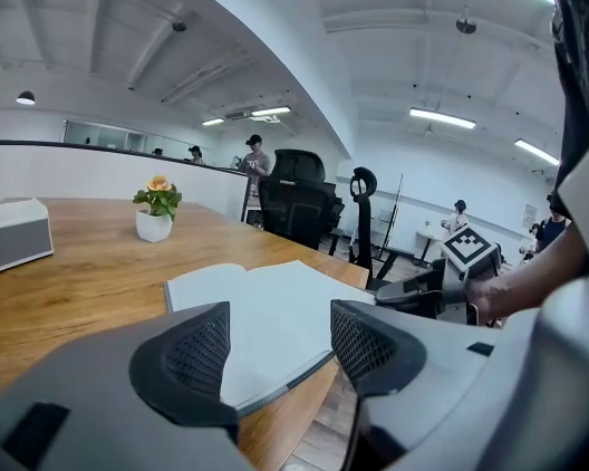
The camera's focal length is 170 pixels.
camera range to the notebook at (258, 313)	0.2m.
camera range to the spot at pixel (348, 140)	3.4m.
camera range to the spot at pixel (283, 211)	1.0m.
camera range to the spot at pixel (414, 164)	3.5m.
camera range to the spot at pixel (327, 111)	2.2m.
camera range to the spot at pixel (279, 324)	0.2m.
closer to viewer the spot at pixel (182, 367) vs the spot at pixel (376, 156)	The spot at pixel (182, 367).
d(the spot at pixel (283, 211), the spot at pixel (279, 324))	0.9m.
